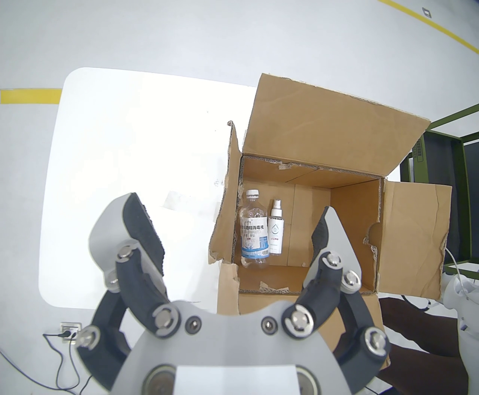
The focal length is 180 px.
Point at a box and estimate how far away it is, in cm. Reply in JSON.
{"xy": [316, 147], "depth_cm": 30.3}
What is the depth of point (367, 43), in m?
1.373
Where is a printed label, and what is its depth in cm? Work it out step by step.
Position in the image: (253, 228)
Endpoints: (253, 217), (255, 258)
Size in pixels = sqrt((255 - 253)^2 + (258 - 217)^2) = 41 px
True size ≈ 9.0 cm
Depth = focal length * true size / size in pixels = 180 * 9.0 / 41 = 39.5 cm
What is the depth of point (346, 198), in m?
0.443
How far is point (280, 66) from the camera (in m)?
1.208
